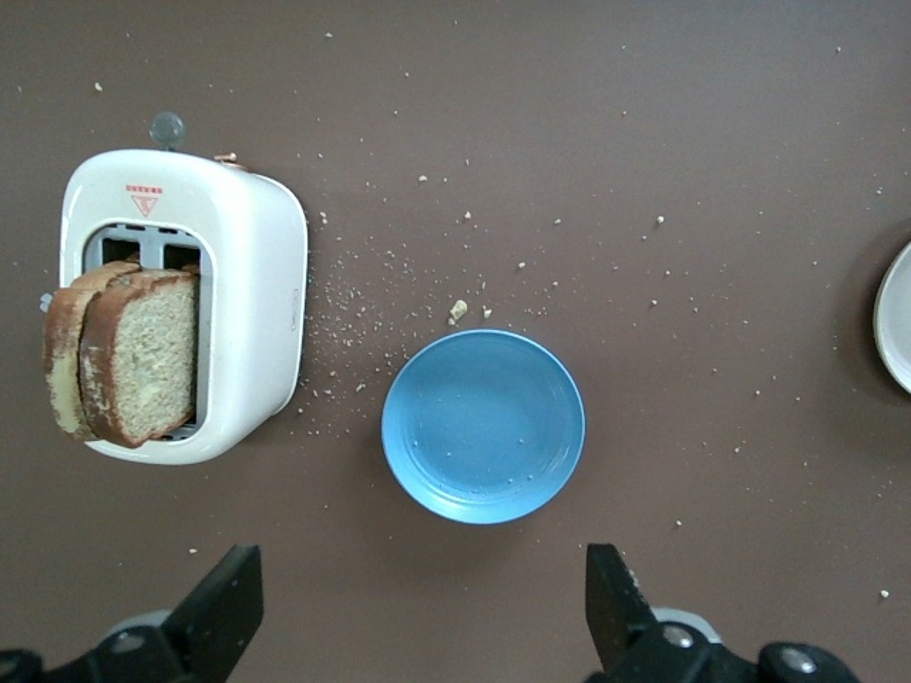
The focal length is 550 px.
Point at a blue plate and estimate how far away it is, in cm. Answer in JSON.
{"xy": [481, 413], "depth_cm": 55.6}
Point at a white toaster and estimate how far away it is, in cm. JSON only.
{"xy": [181, 209], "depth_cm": 36.6}
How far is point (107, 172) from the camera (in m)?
0.360
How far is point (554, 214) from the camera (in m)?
0.528
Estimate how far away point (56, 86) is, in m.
0.500
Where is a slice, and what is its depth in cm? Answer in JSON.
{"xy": [137, 349], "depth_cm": 33.3}
